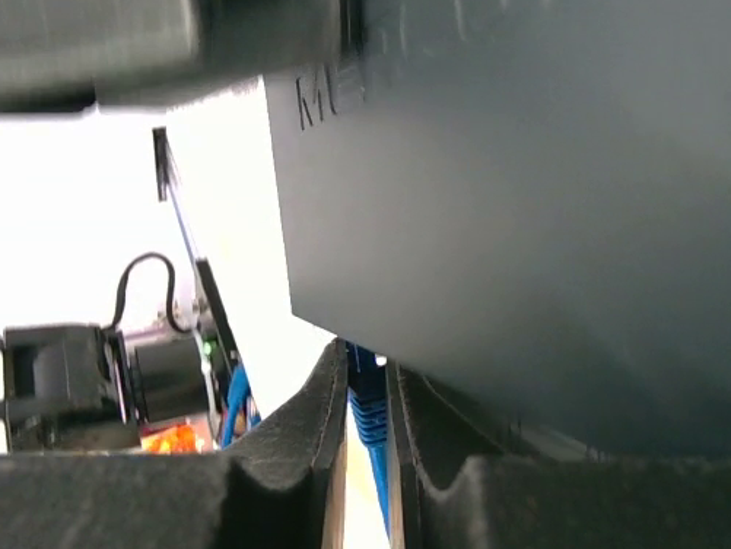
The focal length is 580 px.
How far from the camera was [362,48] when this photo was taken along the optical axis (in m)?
0.094

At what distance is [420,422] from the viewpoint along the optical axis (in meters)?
0.091

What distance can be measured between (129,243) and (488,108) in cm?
69.9

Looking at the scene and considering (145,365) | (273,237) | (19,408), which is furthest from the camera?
(145,365)

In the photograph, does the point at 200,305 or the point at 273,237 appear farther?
the point at 200,305

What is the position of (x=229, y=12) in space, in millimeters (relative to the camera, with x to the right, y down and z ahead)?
(-23, -44, 97)

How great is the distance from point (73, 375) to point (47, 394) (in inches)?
0.74

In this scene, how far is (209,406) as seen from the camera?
42.4 cm

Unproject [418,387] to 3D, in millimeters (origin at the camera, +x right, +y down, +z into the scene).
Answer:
(10, 21, 109)

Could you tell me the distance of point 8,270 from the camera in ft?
2.148

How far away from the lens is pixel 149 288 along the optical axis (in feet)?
2.472

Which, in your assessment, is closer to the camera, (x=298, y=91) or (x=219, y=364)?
(x=298, y=91)

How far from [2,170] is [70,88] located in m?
0.604

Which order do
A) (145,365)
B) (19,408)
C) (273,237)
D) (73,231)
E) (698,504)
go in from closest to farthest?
1. (698,504)
2. (273,237)
3. (19,408)
4. (145,365)
5. (73,231)

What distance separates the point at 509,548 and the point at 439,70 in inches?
2.21

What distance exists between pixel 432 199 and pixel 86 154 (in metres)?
0.619

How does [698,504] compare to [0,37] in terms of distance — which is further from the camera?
[0,37]

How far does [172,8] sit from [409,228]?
0.042 m

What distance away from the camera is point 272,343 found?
0.289m

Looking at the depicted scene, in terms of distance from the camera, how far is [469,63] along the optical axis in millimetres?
65

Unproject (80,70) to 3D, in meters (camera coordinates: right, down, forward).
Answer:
(-0.037, -0.027, 0.075)

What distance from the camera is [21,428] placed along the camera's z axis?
1.158 feet

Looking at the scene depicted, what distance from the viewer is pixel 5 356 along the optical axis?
0.365 meters
